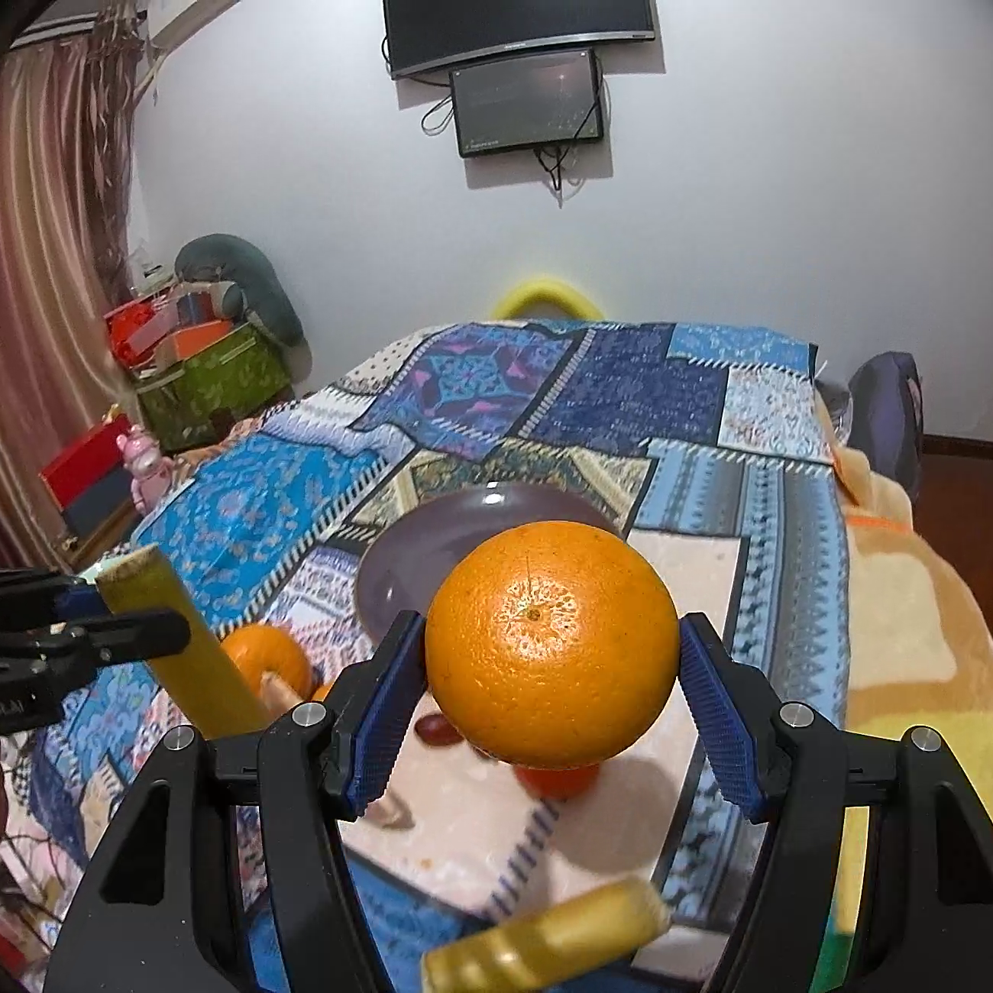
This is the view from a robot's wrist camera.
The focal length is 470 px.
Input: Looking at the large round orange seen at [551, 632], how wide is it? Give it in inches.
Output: Around 2.3 inches across.
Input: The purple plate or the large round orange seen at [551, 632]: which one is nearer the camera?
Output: the large round orange
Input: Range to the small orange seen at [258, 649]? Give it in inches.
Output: 9.2 inches or so.
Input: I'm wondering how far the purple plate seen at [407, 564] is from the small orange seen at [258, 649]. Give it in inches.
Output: That's roughly 5.3 inches.
